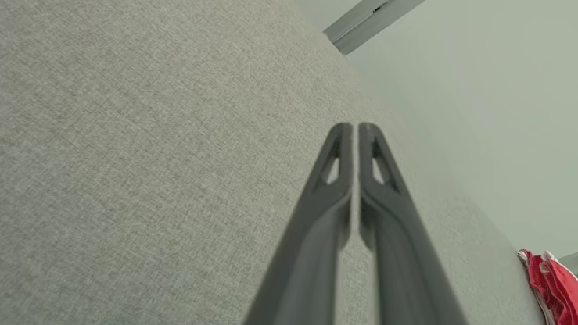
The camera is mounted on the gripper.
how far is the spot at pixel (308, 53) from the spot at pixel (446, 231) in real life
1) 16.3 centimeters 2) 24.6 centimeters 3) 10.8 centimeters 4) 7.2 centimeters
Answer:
2)
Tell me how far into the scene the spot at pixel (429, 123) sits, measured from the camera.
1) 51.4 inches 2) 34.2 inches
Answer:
2)
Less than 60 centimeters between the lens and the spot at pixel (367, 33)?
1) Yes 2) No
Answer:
2)
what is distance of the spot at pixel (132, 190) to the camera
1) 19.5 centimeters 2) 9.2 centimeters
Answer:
1)
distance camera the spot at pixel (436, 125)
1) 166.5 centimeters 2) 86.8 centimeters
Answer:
2)
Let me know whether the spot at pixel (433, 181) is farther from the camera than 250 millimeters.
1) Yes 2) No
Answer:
1)
